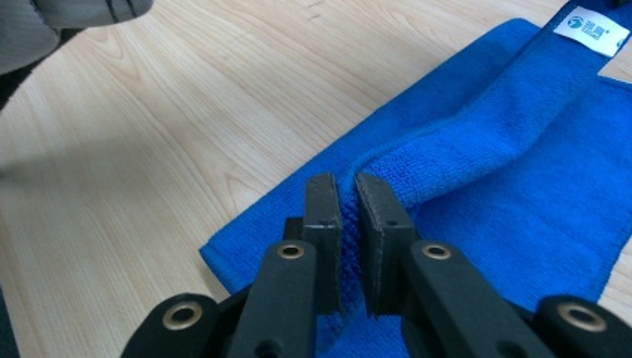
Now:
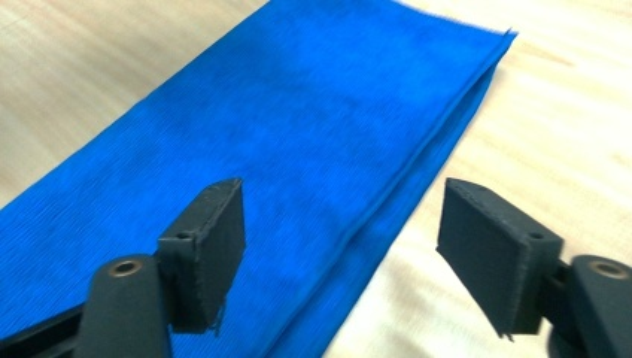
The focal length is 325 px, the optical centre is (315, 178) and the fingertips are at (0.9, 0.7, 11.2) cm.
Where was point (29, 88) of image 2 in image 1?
[269, 87]
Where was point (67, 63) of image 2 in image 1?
[294, 71]
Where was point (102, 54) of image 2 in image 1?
[321, 67]
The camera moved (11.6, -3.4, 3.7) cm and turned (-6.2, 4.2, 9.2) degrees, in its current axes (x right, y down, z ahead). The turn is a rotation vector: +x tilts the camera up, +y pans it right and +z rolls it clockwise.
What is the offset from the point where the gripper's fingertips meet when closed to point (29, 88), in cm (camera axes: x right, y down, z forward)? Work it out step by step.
In image 1: (269, 87)
Lens distortion: small
Corrected for the turn = (269, 87) rotated by (6.2, -4.2, -9.2) degrees = (225, 57)
Shift in x = 225 - 29 = 196 px
Pixels from centre = 225 - 315 = -90 px
Depth = (focal length * move right - pixels from centre * move ahead) / shift = (325 * 11.6 - (-90) * 3.7) / 196 = (3770 - (-333)) / 196 = 4103 / 196 = 20.9 cm
Right of the camera: about -18.6 cm
Down from the camera: about -5.8 cm
Offset = (right, down, depth) - fingertips = (-18.6, -5.8, 20.9) - (0.9, 0.7, 11.2) = (-19.5, -6.5, 9.7) cm
Between the fingers? no
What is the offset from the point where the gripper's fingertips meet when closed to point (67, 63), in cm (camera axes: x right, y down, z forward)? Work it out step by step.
In image 1: (294, 71)
Lens distortion: small
Corrected for the turn = (294, 71) rotated by (6.2, -4.2, -9.2) degrees = (248, 36)
Shift in x = 248 - 67 = 181 px
Pixels from centre = 248 - 315 = -67 px
Depth = (focal length * move right - pixels from centre * move ahead) / shift = (325 * 11.6 - (-67) * 3.7) / 181 = (3770 - (-247.9)) / 181 = 4017.9 / 181 = 22.2 cm
Right of the camera: about -17.1 cm
Down from the camera: about -8.0 cm
Offset = (right, down, depth) - fingertips = (-17.1, -8.0, 22.2) - (0.9, 0.7, 11.2) = (-18.0, -8.7, 11.0) cm
Between the fingers? no
